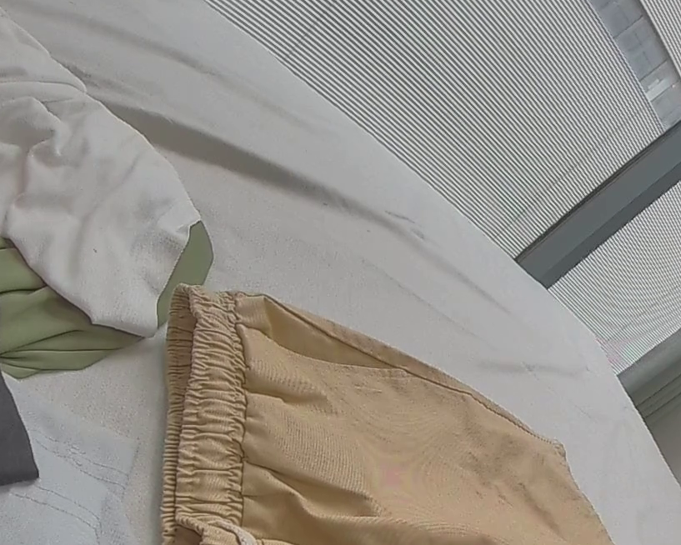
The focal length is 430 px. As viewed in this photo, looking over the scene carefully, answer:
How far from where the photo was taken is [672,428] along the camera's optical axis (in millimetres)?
1497

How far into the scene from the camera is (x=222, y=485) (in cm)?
18.1

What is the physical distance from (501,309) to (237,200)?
50.3 centimetres

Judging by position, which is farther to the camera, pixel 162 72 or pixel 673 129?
pixel 673 129

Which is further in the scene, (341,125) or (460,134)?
(460,134)

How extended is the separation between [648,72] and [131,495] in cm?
154.7

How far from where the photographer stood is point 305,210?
49.1 centimetres

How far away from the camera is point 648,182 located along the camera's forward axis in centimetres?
116.4

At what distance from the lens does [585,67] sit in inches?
43.84

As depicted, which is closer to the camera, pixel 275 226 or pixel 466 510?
pixel 466 510

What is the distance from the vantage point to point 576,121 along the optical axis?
1.20 metres

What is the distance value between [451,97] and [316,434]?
3.792 ft

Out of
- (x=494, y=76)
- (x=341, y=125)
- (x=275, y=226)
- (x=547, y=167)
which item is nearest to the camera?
(x=275, y=226)

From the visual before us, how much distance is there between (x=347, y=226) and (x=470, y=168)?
87.5 cm

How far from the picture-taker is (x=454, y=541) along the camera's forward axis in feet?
0.63

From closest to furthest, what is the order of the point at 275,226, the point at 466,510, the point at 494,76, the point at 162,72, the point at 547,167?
1. the point at 466,510
2. the point at 275,226
3. the point at 162,72
4. the point at 494,76
5. the point at 547,167

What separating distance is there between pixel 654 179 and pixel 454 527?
139.9cm

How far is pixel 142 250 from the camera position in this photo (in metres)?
0.27

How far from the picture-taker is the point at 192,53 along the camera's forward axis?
0.62 metres

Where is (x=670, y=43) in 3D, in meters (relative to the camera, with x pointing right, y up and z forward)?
(0.906, 0.783, 1.042)

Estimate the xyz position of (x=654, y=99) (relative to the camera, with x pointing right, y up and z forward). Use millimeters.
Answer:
(926, 625, 1140)

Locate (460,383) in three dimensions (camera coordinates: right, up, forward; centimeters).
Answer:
(11.5, -10.7, 40.5)

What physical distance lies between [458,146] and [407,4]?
1.344 feet
